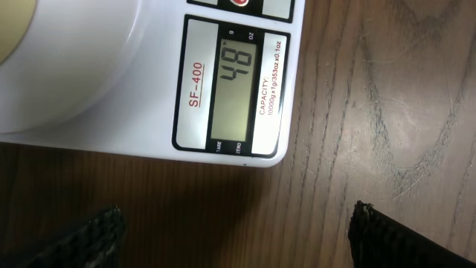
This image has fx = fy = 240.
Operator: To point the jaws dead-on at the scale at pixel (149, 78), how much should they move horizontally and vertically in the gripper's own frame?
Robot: Left by 0.044 meters / up by 0.045 meters.
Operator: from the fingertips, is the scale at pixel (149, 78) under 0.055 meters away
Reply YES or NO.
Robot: NO.
